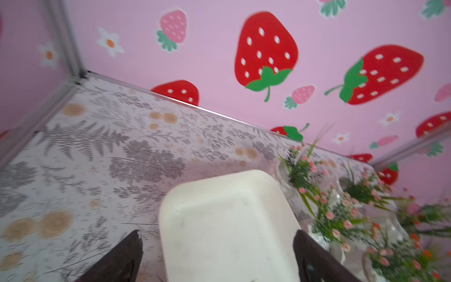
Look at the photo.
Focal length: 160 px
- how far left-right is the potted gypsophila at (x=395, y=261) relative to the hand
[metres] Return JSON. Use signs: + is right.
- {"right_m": 0.319}
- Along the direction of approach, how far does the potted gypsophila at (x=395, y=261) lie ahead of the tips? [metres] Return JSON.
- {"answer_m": 0.103}
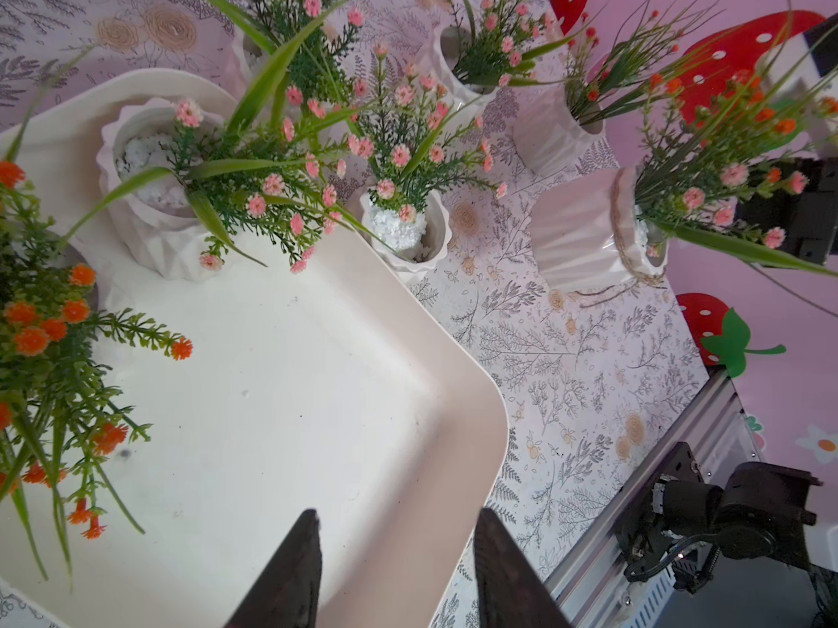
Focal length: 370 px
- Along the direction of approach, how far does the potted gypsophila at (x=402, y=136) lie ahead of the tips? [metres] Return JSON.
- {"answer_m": 0.201}
